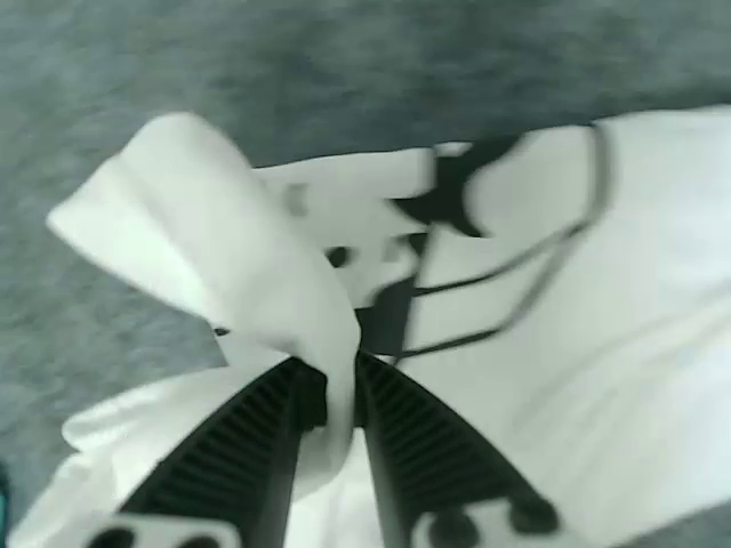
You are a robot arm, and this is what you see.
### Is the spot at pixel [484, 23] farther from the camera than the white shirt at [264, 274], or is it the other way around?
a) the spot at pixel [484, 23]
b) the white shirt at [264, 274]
a) the spot at pixel [484, 23]

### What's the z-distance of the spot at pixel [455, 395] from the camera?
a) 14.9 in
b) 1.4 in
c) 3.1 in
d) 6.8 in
d) 6.8 in

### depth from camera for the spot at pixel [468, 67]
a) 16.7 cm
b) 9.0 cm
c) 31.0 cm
a) 16.7 cm

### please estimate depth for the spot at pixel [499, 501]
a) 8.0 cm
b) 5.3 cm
a) 8.0 cm

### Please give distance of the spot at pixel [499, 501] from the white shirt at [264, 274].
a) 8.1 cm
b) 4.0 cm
a) 8.1 cm

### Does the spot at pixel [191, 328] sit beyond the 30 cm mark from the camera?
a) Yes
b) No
b) No

